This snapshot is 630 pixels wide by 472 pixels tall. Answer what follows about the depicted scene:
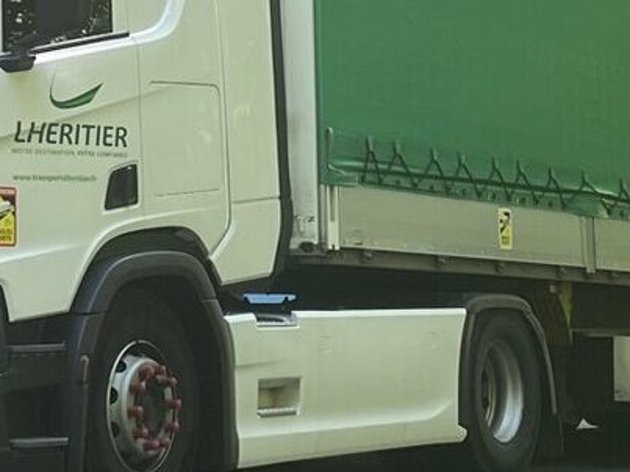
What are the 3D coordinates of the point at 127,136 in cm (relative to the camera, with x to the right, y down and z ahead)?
(-74, -39, 821)

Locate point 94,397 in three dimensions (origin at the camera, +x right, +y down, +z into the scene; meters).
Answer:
(-0.86, 0.63, 8.07)

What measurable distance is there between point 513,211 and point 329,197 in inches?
72.6

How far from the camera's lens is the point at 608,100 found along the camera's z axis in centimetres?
1187

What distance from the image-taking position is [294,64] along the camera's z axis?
9192mm

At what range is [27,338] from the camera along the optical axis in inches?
308

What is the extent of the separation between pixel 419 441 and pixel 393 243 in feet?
3.42

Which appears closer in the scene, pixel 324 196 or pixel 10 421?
pixel 10 421

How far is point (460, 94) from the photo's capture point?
10.3 m

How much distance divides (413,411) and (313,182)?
1.49 m

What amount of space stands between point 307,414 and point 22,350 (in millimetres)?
1929

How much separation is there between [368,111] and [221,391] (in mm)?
1592

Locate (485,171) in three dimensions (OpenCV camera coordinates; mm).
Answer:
(827, -324, 10508)

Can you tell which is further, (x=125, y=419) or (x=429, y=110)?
(x=429, y=110)

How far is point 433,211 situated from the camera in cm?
1003

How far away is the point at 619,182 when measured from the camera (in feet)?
39.3

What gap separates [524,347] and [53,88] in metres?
4.11

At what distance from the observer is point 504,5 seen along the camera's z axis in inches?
425

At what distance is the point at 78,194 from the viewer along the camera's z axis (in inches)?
314

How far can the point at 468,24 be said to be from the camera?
34.2 feet
